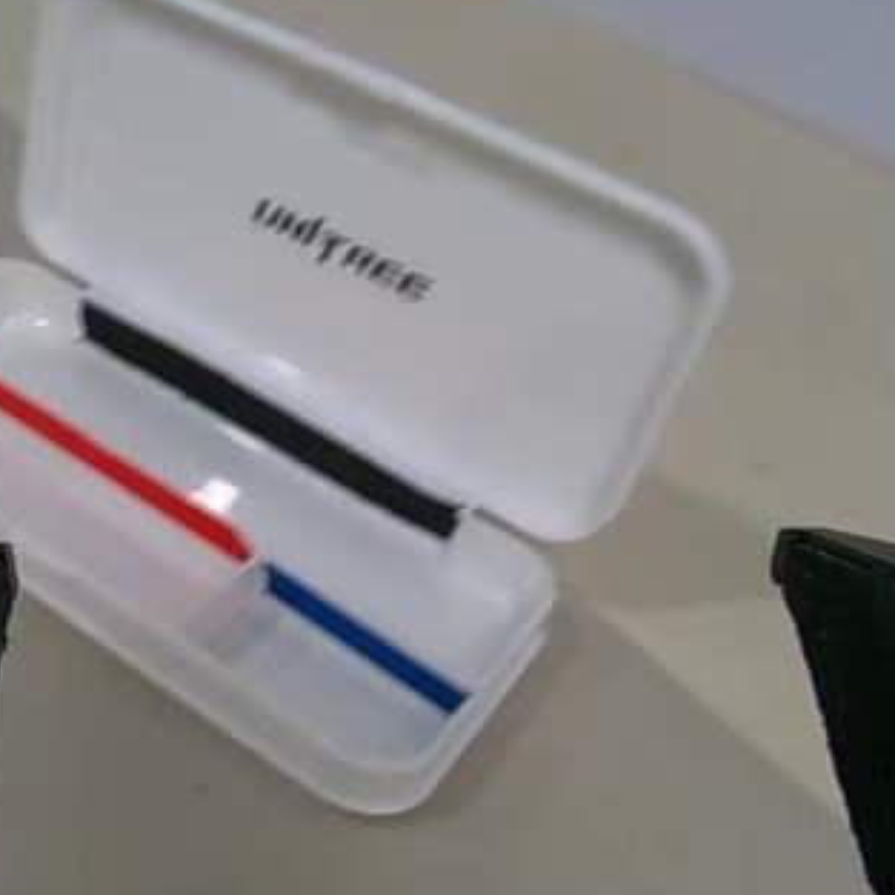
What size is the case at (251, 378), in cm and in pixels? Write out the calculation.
Actual size ≈ 15.0 cm
Opposite edges: (79, 625), (442, 105)
Size in pixels = sqrt((442 - 79)^2 + (625 - 105)^2) = 634 px
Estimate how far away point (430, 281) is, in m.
0.286
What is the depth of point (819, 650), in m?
0.095
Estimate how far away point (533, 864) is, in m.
0.240
